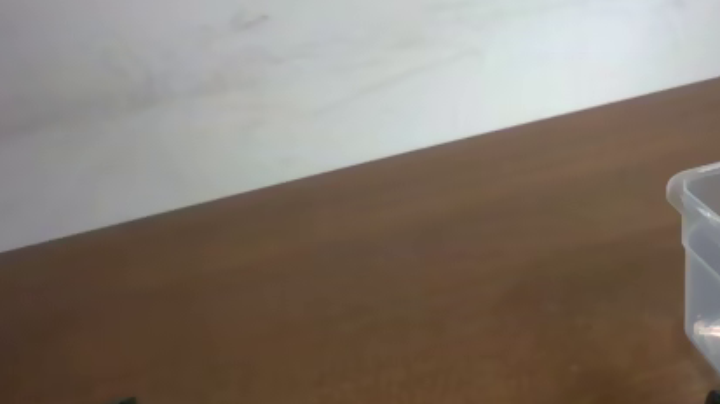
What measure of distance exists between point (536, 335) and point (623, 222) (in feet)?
0.470

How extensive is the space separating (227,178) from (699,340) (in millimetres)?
489

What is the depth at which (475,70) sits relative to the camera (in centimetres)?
60.6

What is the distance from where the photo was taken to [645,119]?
574 mm

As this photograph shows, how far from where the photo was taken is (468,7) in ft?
1.897

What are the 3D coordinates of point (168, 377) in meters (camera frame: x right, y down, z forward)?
(-0.129, 0.119, 0.395)

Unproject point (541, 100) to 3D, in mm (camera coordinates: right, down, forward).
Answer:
(206, -116, 627)

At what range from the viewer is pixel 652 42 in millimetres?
607

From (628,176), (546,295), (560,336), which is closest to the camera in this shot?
(560,336)

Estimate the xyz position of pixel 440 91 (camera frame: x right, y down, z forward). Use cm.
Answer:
(8.8, -12.0, 61.4)

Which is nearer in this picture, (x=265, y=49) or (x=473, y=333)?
(x=473, y=333)

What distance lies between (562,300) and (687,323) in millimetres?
81

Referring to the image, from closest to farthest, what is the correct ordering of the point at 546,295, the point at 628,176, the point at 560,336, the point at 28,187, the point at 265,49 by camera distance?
the point at 560,336 → the point at 546,295 → the point at 628,176 → the point at 265,49 → the point at 28,187

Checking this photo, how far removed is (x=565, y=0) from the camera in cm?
58.1

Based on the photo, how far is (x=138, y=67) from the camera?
582mm

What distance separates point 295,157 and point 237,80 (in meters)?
0.099

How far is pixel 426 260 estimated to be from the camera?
444 millimetres

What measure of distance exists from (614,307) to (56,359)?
0.406 meters

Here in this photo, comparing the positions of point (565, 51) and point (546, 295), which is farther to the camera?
point (565, 51)

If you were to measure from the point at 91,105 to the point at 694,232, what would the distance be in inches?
21.73

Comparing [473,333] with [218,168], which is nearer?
[473,333]

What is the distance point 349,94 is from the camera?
1.995 ft

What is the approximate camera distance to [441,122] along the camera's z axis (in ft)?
2.065
